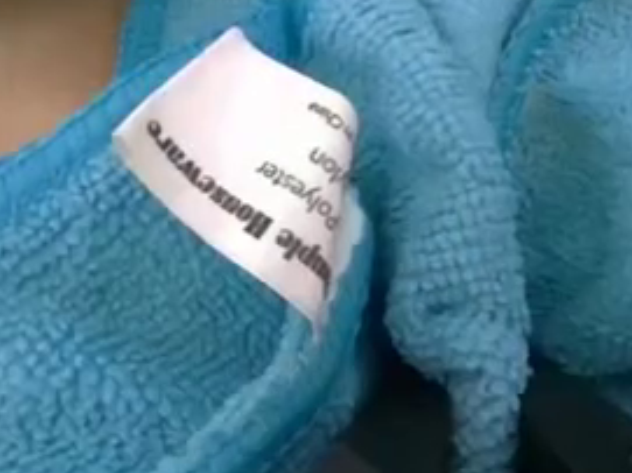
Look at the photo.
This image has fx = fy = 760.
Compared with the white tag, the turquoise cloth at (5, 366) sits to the left in the photo.
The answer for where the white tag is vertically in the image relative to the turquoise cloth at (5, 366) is up.
